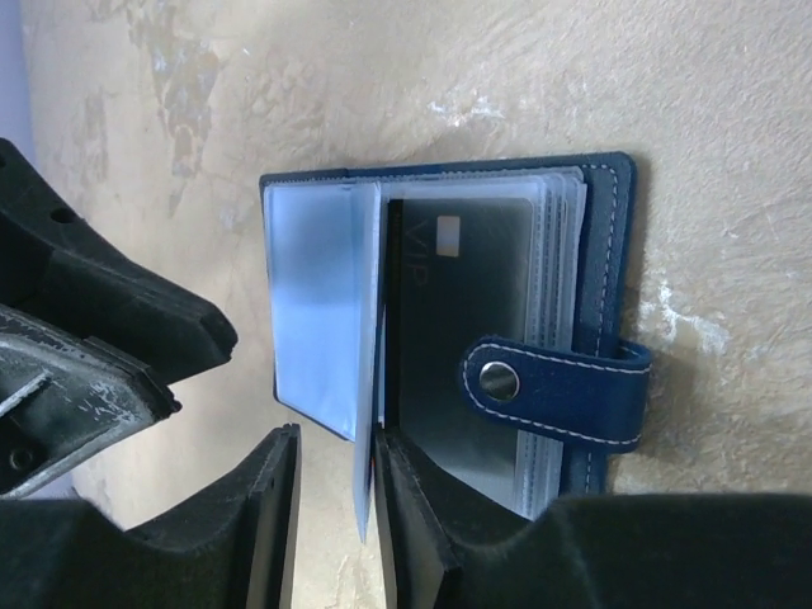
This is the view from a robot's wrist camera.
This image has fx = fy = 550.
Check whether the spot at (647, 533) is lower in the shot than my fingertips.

yes

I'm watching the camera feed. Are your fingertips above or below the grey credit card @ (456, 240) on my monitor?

below

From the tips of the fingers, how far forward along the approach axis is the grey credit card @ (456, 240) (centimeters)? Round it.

4 cm

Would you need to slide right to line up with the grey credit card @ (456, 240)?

yes

